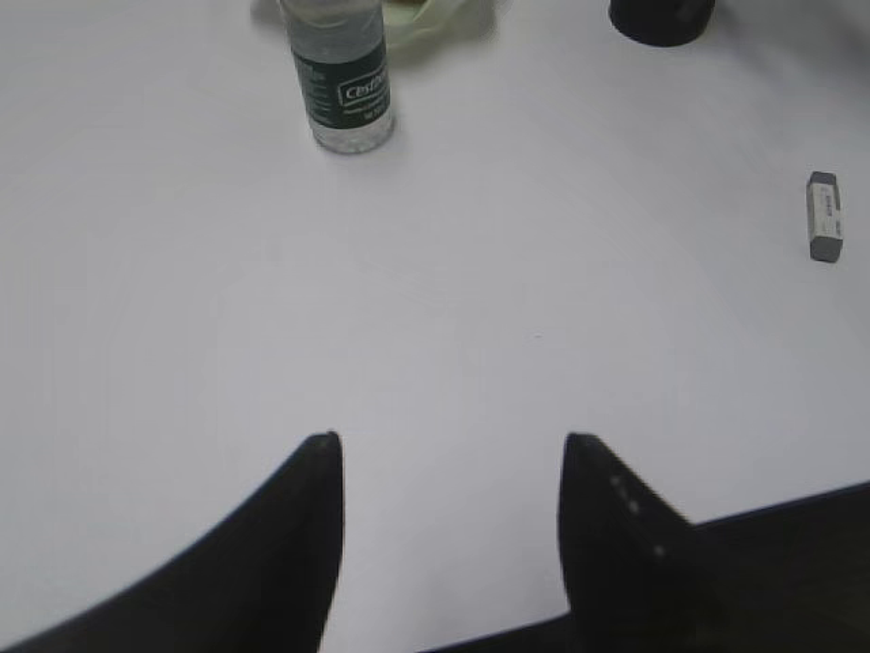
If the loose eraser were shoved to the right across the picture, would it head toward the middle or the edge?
The edge
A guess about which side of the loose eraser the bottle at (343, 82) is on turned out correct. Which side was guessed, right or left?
Left
